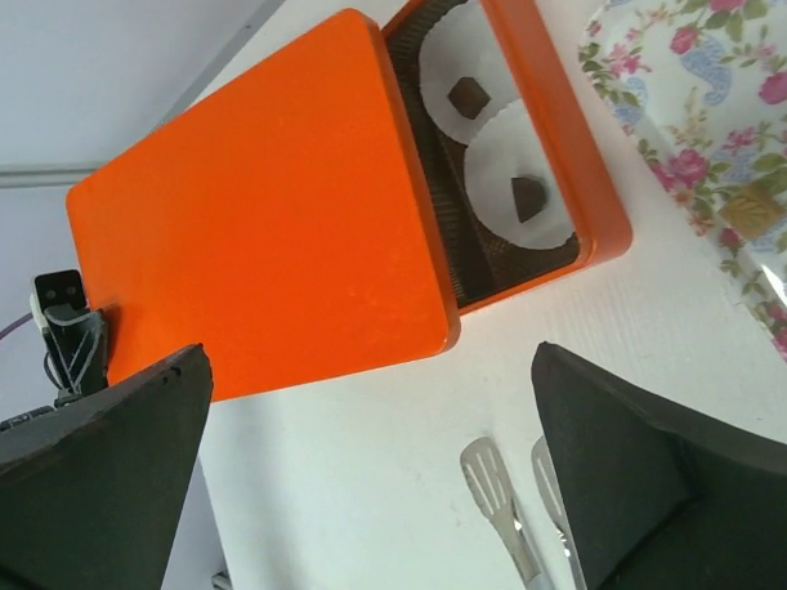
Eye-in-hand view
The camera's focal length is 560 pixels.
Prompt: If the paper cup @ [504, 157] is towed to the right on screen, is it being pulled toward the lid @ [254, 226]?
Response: no

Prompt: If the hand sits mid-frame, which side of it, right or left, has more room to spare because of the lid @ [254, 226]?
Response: right

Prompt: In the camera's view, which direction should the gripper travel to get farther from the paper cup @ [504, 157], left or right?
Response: left

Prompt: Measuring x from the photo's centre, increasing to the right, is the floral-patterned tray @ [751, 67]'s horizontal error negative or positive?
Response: positive

